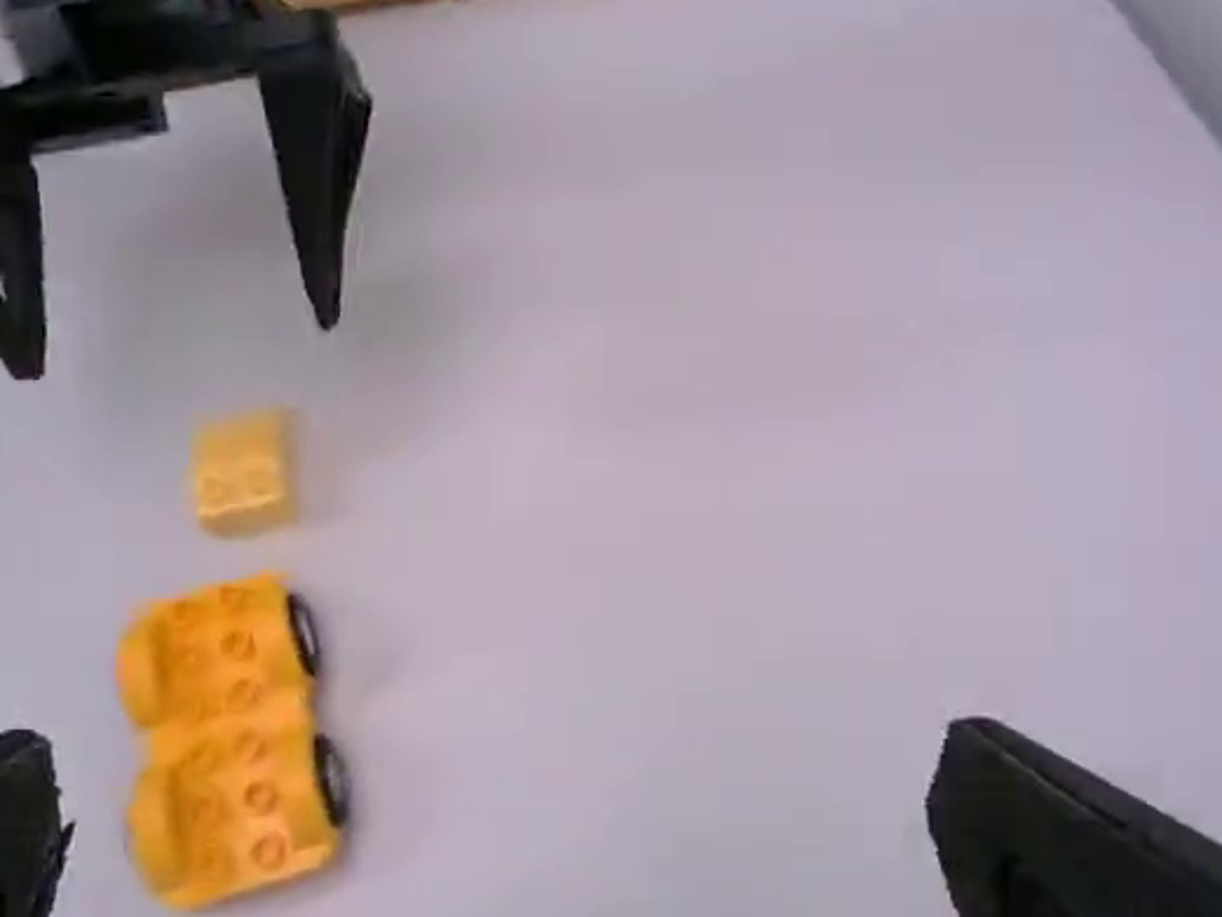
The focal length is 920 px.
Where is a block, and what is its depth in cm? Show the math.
Pixel: (242, 453)
Edge pixels: (239, 418), (246, 532)
Span in pixels = √((246 - 239)² + (532 - 418)²) = 114 px
True span ≈ 4.2 cm
Distance from the camera = focal length · true span / span in pixels = 920 · 4.2 / 114 = 33.9 cm
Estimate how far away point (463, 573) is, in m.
0.324
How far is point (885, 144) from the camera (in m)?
0.408
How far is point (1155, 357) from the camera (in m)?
0.347
